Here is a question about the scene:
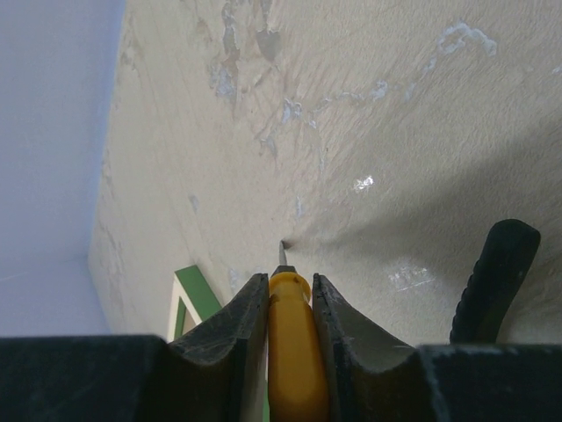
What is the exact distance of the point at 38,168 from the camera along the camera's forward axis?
51.8 cm

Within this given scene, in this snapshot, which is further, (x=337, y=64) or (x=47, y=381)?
(x=337, y=64)

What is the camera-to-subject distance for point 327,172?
0.564ft

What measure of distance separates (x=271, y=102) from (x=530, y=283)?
0.138m

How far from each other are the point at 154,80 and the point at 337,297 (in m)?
0.265

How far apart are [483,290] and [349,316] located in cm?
4.2

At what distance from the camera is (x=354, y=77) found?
0.147 m

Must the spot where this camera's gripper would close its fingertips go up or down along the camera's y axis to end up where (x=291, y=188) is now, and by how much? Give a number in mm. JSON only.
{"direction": "up", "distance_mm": 40}

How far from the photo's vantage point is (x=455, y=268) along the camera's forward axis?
0.130 meters

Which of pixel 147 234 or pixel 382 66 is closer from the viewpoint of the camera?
pixel 382 66

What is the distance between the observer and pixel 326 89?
0.525ft

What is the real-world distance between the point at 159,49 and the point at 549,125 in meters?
0.270

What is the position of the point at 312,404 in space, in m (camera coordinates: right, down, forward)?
(0.007, 0.042, 0.082)

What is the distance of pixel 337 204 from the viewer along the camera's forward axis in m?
0.171

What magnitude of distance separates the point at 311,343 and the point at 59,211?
68.7 cm

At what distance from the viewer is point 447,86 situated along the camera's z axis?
0.385ft

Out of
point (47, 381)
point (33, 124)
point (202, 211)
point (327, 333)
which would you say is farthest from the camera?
point (33, 124)

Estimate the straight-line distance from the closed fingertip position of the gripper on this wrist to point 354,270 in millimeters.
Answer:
38

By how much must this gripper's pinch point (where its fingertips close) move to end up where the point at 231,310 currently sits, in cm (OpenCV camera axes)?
(-1.7, -0.2, -4.8)

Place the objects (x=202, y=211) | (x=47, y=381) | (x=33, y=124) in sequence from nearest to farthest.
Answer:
1. (x=47, y=381)
2. (x=202, y=211)
3. (x=33, y=124)

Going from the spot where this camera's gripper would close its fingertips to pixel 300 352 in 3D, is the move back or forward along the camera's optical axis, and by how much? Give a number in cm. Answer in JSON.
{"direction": "back", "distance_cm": 5.3}

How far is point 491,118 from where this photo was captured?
0.109 m

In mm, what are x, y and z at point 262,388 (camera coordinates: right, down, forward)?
(-5, 49, 105)

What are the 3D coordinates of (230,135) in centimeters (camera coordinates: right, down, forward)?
(-3.0, -4.6, 23.4)

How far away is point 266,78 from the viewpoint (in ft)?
0.628

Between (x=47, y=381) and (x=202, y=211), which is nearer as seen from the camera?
(x=47, y=381)

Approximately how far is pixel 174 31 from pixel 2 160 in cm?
34.2
